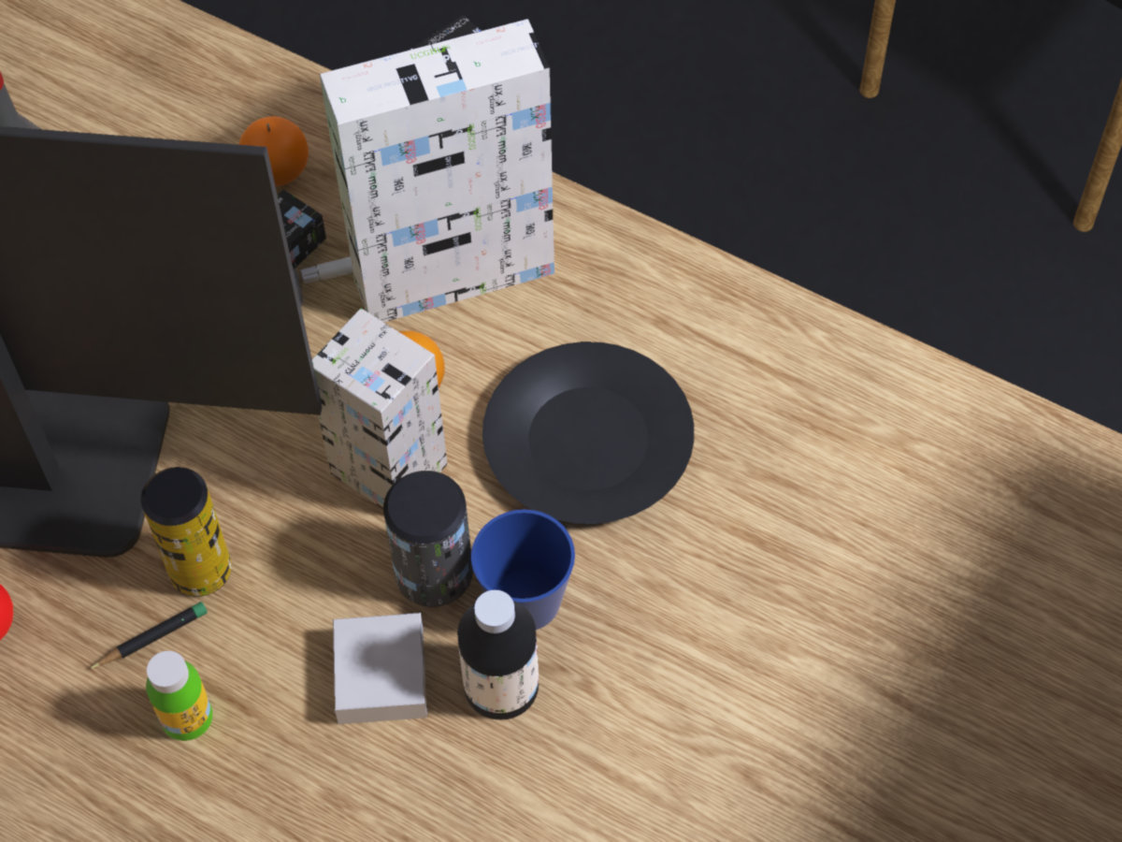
The z-distance from the camera to the box @ [378, 406] is 161 cm.
The photo places the cup @ [525, 560] at a depth of 172 cm.
distance from the plug @ [327, 270] to the cup @ [525, 560] is roughly 35 cm
The plug @ [327, 270] sits deeper in the scene than the bottle @ [498, 656], by 31 cm.
